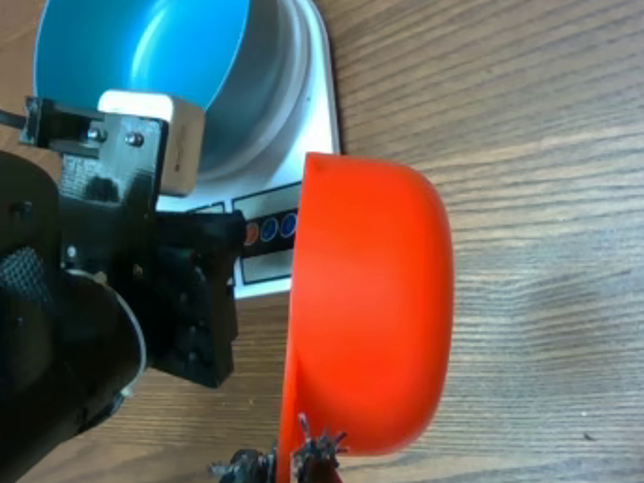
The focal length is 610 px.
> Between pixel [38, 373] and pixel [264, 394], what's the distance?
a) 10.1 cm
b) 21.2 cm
b)
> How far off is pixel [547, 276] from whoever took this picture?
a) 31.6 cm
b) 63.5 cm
a)
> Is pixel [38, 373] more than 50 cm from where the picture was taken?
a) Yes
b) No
b)
